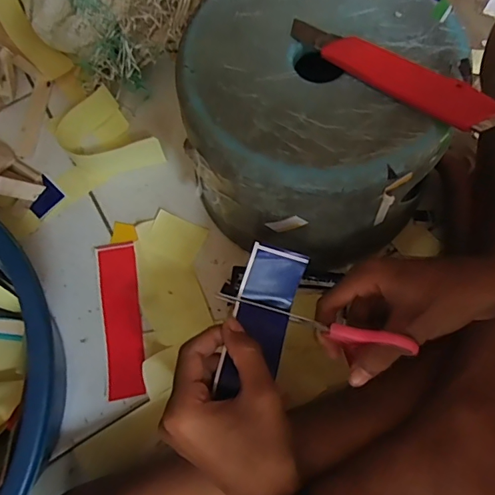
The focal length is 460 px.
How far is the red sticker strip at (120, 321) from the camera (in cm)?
46.6
